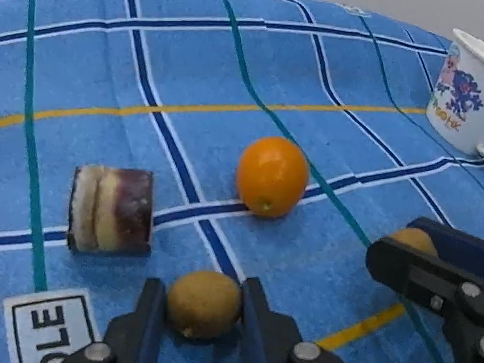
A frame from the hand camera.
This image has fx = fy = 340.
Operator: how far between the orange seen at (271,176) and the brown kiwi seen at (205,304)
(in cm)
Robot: approx 6.9 centimeters
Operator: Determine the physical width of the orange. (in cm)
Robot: 3.5 centimeters or so.
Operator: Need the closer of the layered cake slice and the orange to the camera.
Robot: Going with the layered cake slice.
